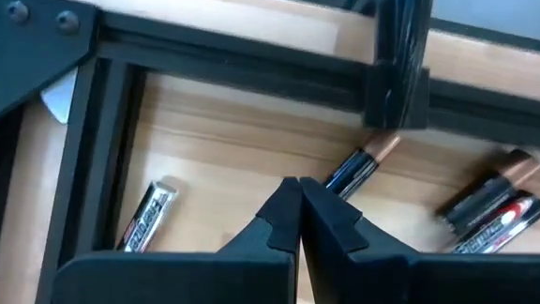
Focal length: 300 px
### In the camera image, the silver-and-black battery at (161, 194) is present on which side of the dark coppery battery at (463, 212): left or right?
left

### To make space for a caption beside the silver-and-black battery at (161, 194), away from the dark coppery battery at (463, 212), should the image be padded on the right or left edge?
left

